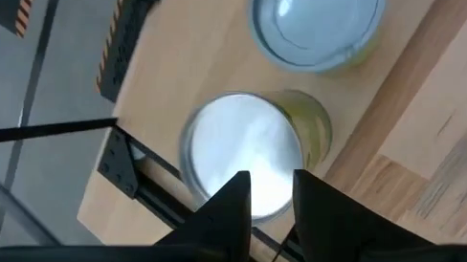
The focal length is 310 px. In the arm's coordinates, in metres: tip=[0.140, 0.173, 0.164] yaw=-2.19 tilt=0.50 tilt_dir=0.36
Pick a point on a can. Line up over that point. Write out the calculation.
Can: pixel (260, 133)
Going straight down, the gripper lands at: (319, 150)
Offset right in the picture ≈ -0.012 m
Offset up in the picture ≈ 0.016 m
Picture right, in the arm's axes = (cos(yaw), sin(yaw)) = (cos(-2.19), sin(-2.19)) = (-0.580, -0.814)
Picture up, in the arm's axes = (-sin(yaw), cos(yaw)) = (0.814, -0.580)
Move = offset right × picture right + offset up × picture up = -0.012 × (-0.580, -0.814) + 0.016 × (0.814, -0.580) = (0.020, 0.000) m
Goal = tip + move = (0.140, 0.173) + (0.020, 0.000) = (0.160, 0.173) m
Length of the move = √(0.020² + 0.000²) = 0.02000 m
Lined up before the move (within 0.02 m)? 0.02000 ≥ 0.02, so no
